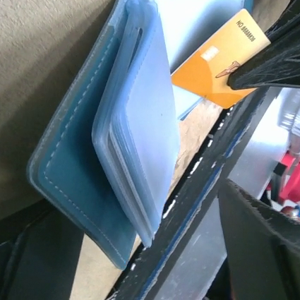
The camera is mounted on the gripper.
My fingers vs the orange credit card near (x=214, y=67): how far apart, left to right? 36 mm to the right
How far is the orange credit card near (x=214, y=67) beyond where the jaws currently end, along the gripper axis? 70 mm
